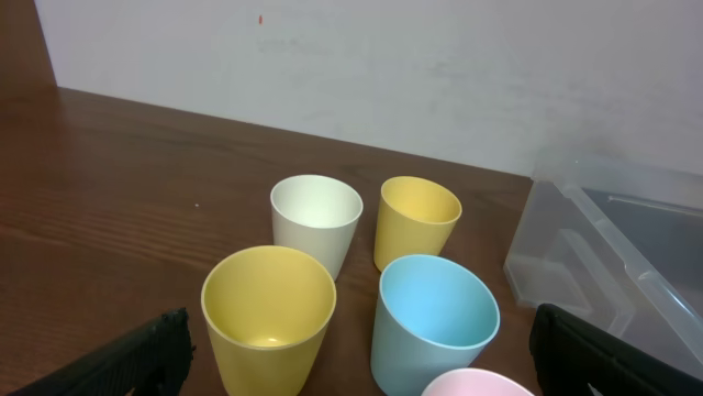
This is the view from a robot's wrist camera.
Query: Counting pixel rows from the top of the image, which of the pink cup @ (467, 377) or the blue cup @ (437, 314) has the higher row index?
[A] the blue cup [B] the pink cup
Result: B
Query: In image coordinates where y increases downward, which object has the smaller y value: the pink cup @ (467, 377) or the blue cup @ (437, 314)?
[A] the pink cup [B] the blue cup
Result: B
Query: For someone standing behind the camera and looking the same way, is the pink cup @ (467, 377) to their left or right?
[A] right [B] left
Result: A
